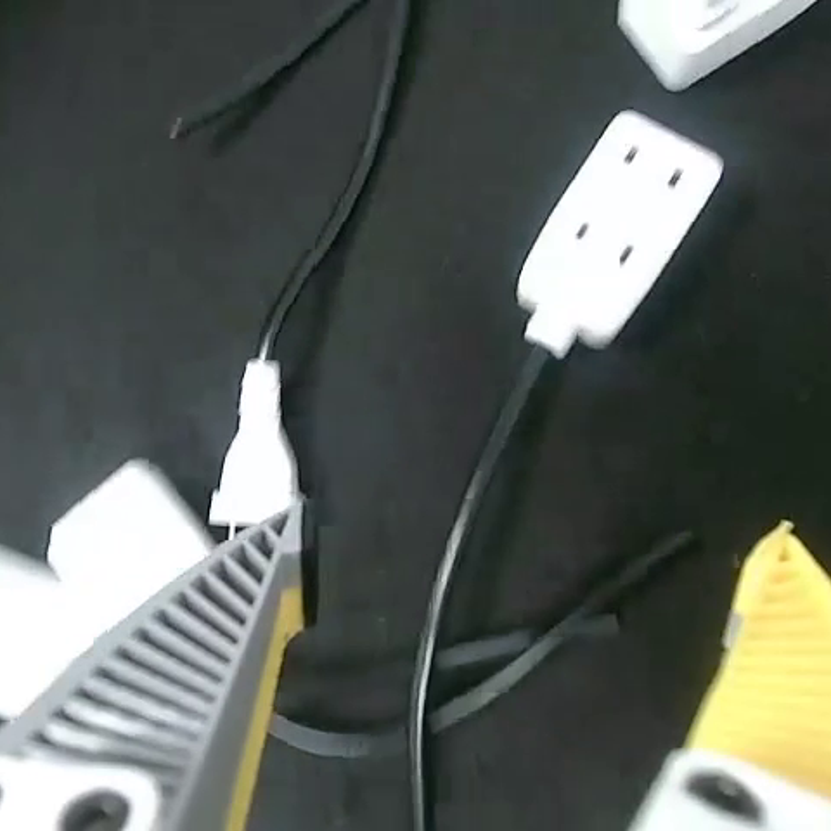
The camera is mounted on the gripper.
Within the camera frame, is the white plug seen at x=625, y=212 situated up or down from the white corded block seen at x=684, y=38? down
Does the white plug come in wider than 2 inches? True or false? False
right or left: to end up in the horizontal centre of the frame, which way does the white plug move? left
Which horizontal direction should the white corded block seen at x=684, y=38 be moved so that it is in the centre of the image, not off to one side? left
